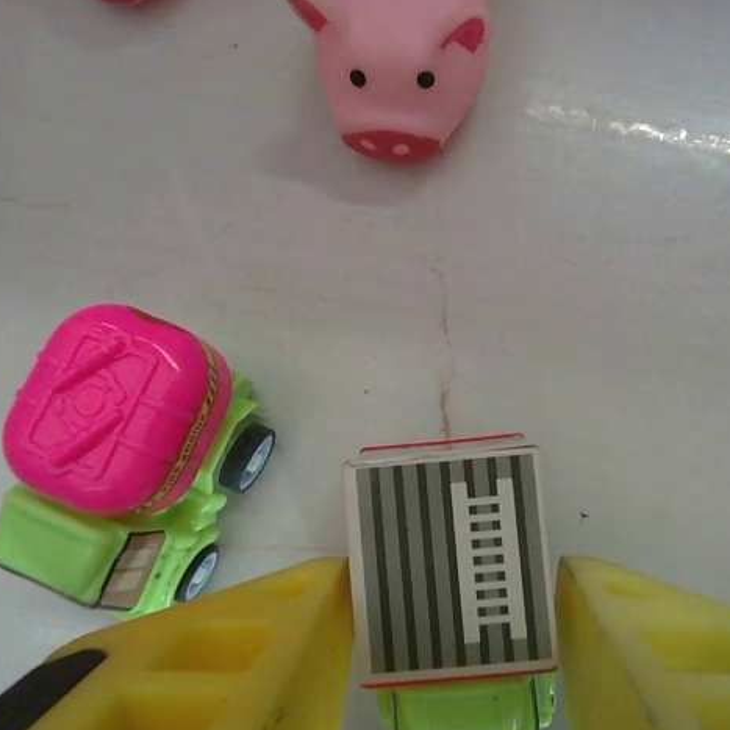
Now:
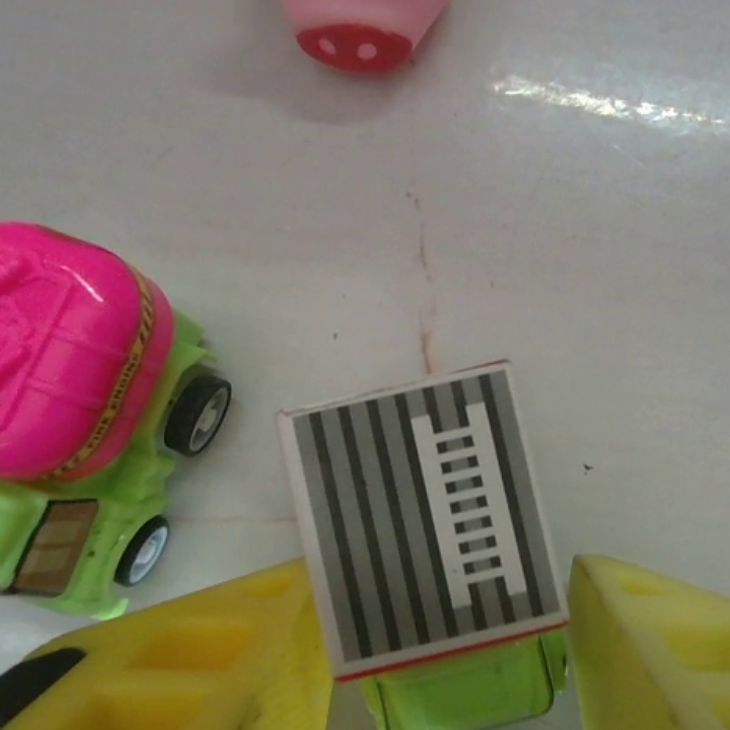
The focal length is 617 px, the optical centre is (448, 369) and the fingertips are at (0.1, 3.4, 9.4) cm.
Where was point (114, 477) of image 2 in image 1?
[179, 512]
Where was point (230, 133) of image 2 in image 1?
[282, 212]
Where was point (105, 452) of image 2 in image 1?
[174, 494]
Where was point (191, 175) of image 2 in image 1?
[247, 248]
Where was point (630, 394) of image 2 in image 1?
[624, 452]
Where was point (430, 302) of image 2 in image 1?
[450, 365]
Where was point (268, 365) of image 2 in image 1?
[307, 415]
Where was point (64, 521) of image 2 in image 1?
[139, 549]
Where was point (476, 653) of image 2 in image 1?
[479, 682]
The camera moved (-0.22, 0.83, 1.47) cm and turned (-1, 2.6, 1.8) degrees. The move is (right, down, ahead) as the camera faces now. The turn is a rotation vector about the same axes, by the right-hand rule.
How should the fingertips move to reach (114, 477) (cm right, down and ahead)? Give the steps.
In image 1: (179, 512)
Lens distortion: small
Corrected for the turn = (179, 512) rotated by (1, -2.6, -1.8) degrees = (151, 513)
Shift in x = 151 - 114 = 37 px
Pixels from centre = 151 - 448 = -297 px
Depth = (focal length × move right - pixels from centre × move ahead) / shift = (617 × (-0.22) - (-297) × 1.47) / 37 = (-135.74 - (-436.59)) / 37 = 300.85 / 37 = 8.1 cm
Right of the camera = (x - centre x) × depth / focal length = (114 - 448) × 8.1 / 617 = -4.4 cm
Down from the camera = (y - centre y) × depth / focal length = (477 - 369) × 8.1 / 617 = 1.4 cm
Offset = (right, down, depth) - fingertips = (-4.4, 1.4, 8.1) - (0.1, 3.4, 9.4) = (-4.5, -2.0, -1.3) cm
If I closed now, would that point be between the fingertips? no
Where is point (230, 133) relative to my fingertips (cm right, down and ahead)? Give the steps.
In image 1: (282, 212)
Lens distortion: small
Corrected for the turn = (282, 212) rotated by (1, -2.6, -1.8) degrees = (246, 204)
Shift in y = 204 - 133 = 71 px
Pixels from centre = 204 - 369 = -165 px
Depth = (focal length × move down - pixels from centre × move ahead) / shift = (617 × 0.83 - (-165) × 1.47) / 71 = (512.11 - (-242.55)) / 71 = 754.66 / 71 = 10.6 cm
Right of the camera = (x - centre x) × depth / focal length = (230 - 448) × 10.6 / 617 = -3.7 cm
Down from the camera = (y - centre y) × depth / focal length = (133 - 369) × 10.6 / 617 = -4.1 cm
Offset = (right, down, depth) - fingertips = (-3.7, -4.1, 10.6) - (0.1, 3.4, 9.4) = (-3.8, -7.5, 1.2) cm
If I closed now, would that point be between the fingertips? no
